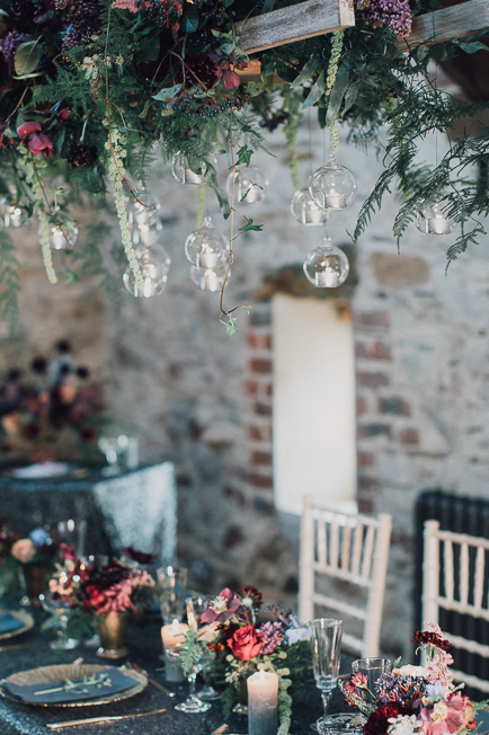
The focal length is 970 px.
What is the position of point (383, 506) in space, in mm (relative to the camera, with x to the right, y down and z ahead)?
(508, 509, 3548)

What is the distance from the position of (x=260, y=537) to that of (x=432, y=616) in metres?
1.77

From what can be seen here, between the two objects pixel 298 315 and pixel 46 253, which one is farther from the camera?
pixel 298 315

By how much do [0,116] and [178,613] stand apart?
41.4 inches

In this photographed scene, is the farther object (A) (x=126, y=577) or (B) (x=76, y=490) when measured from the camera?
(B) (x=76, y=490)

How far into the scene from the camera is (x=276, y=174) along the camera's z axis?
4.01 metres

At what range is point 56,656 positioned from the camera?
7.12 ft

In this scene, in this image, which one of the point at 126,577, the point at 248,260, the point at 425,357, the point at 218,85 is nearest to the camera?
the point at 218,85

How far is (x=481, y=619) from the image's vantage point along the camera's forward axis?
303 centimetres

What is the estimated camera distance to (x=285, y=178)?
3.97 m

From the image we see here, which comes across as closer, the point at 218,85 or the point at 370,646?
the point at 218,85

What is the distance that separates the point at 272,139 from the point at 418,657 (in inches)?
81.2

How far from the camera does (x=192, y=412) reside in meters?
4.50

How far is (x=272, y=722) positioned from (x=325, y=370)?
2.48m

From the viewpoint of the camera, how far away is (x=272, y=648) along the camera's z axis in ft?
5.82

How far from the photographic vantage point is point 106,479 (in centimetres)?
391

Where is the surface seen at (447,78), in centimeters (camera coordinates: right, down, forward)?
(64, -90, 312)

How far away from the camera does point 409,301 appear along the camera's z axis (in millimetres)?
3433

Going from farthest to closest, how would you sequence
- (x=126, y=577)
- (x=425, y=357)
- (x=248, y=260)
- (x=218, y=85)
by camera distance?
(x=248, y=260) > (x=425, y=357) > (x=126, y=577) > (x=218, y=85)

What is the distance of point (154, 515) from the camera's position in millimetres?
4112

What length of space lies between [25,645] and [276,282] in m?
2.07

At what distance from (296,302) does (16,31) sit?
7.88ft

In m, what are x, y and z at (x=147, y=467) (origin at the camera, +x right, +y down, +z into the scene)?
(-0.42, 0.43, 4.13)
